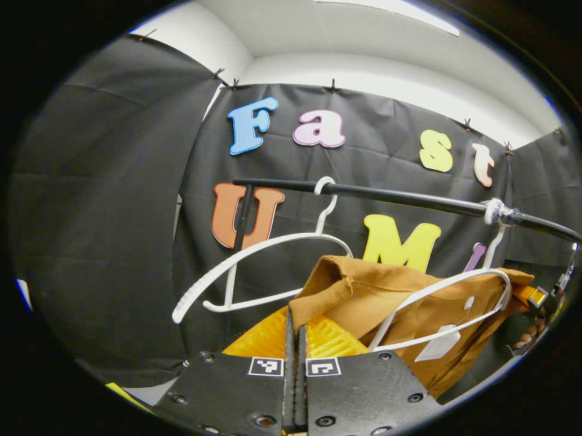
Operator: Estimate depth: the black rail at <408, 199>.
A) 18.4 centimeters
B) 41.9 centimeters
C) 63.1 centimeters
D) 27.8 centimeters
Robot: A
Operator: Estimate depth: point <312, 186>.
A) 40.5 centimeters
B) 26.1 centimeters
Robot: B
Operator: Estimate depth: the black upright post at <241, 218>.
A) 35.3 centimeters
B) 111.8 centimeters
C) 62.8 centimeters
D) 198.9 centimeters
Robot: A
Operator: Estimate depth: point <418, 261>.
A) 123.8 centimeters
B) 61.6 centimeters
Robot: B
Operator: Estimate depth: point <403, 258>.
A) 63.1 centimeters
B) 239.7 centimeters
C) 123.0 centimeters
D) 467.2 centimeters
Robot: A
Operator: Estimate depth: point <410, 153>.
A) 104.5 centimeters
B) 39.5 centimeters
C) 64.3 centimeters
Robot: C
